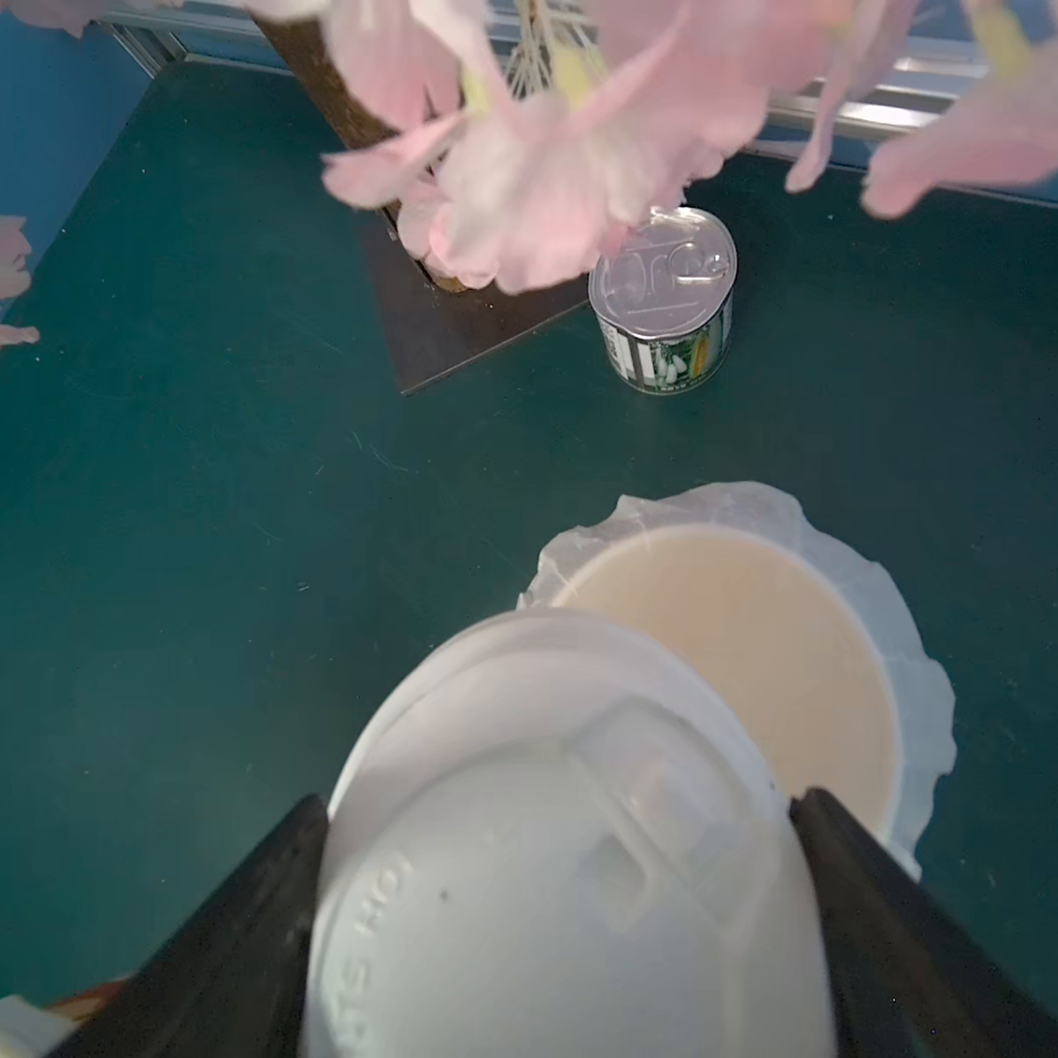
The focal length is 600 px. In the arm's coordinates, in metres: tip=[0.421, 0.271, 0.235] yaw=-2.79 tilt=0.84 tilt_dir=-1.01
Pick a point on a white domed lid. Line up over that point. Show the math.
White domed lid: pixel (556, 881)
Where the gripper would land: (552, 848)
Gap right in the picture ~ 0.006 m
Gap up in the picture ~ 0.000 m
Picture right, in the arm's axes = (cos(yaw), sin(yaw)) = (cos(-2.79), sin(-2.79)) = (-0.939, -0.344)
Picture up, in the arm's axes = (-sin(yaw), cos(yaw)) = (0.344, -0.939)
Move = gap right * picture right + gap up * picture up = 0.006 * (-0.939, -0.344) + 0.000 * (0.344, -0.939) = (-0.006, -0.002) m
Target = tip + move = (0.421, 0.271) + (-0.006, -0.002) = (0.415, 0.269) m
Distance to move = sqrt((-0.006)**2 + (-0.002)**2) = 0.006 m
Lined up already (within 0.02 m)? 0.006 < 0.02, so yes
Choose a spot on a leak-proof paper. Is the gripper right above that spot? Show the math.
Leak-proof paper: pixel (914, 661)
Where the gripper would land: (552, 848)
Gap right in the picture ~ 0.076 m
Gap up in the picture ~ 0.032 m
Picture right, in the arm's axes = (cos(yaw), sin(yaw)) = (cos(-2.79), sin(-2.79)) = (-0.939, -0.344)
Picture up, in the arm's axes = (-sin(yaw), cos(yaw)) = (0.344, -0.939)
Move = gap right * picture right + gap up * picture up = 0.076 * (-0.939, -0.344) + 0.032 * (0.344, -0.939) = (-0.060, -0.056) m
Target = tip + move = (0.421, 0.271) + (-0.060, -0.056) = (0.361, 0.215) m
Distance to move = sqrt((-0.060)**2 + (-0.056)**2) = 0.082 m
Lined up (within 0.02 m)? 0.082 >= 0.02, so no
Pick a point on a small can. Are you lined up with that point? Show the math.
Small can: pixel (665, 303)
Where the gripper would land: (552, 848)
Gap right in the picture ~ 0.022 m
Gap up in the picture ~ 0.214 m
Picture right, in the arm's axes = (cos(yaw), sin(yaw)) = (cos(-2.79), sin(-2.79)) = (-0.939, -0.344)
Picture up, in the arm's axes = (-sin(yaw), cos(yaw)) = (0.344, -0.939)
Move = gap right * picture right + gap up * picture up = 0.022 * (-0.939, -0.344) + 0.214 * (0.344, -0.939) = (0.053, -0.209) m
Target = tip + move = (0.421, 0.271) + (0.053, -0.209) = (0.474, 0.062) m
Distance to move = sqrt(0.053**2 + (-0.209)**2) = 0.216 m
Lined up (within 0.02 m)? 0.216 >= 0.02, so no
